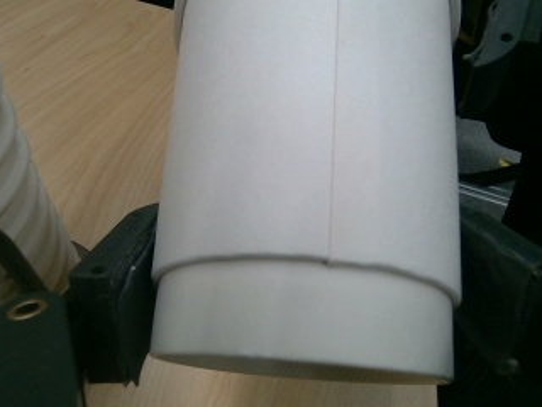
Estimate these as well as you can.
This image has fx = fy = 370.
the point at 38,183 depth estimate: 13.6 centimetres
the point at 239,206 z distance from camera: 6.4 centimetres
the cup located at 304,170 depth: 6.4 centimetres
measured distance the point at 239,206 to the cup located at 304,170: 1.3 centimetres
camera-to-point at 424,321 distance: 6.3 centimetres
